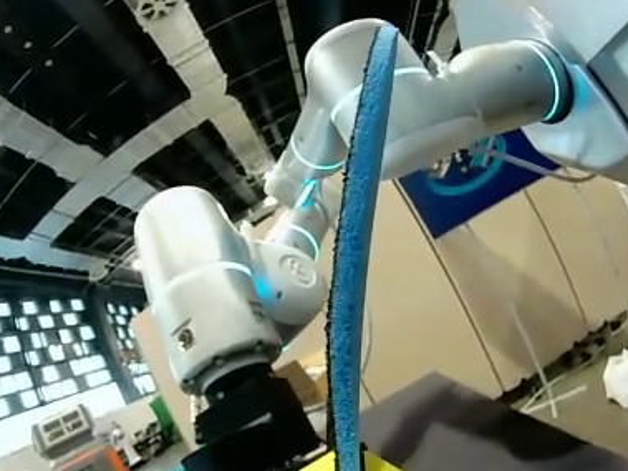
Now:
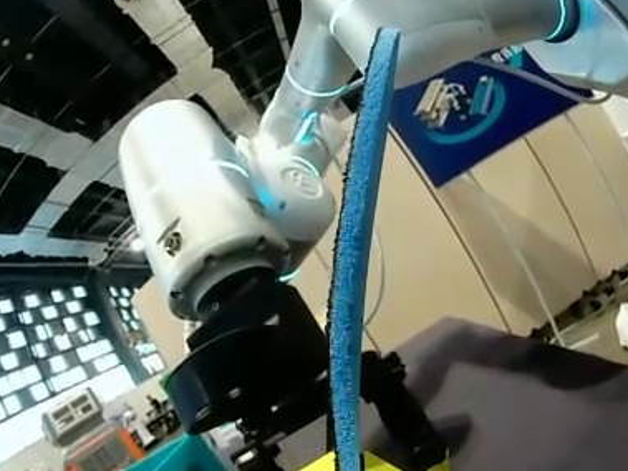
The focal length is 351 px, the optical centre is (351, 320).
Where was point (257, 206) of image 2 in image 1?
[257, 307]
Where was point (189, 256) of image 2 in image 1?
[199, 354]
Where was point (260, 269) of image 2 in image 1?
[258, 365]
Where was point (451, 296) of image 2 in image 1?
[443, 344]
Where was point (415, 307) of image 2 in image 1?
[406, 353]
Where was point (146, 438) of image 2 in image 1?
[133, 458]
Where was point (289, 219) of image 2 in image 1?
[284, 308]
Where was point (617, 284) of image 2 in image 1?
[608, 335]
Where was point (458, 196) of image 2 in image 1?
[455, 247]
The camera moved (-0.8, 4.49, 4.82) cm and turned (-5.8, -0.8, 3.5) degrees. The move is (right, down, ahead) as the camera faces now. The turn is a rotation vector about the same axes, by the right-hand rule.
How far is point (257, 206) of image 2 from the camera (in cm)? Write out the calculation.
In image 1: (257, 307)
Lens distortion: too large to triangulate
Estimated depth ≈ 22.7 cm
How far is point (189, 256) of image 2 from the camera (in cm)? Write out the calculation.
In image 1: (199, 354)
Lens distortion: too large to triangulate
Estimated depth ≈ 19.3 cm
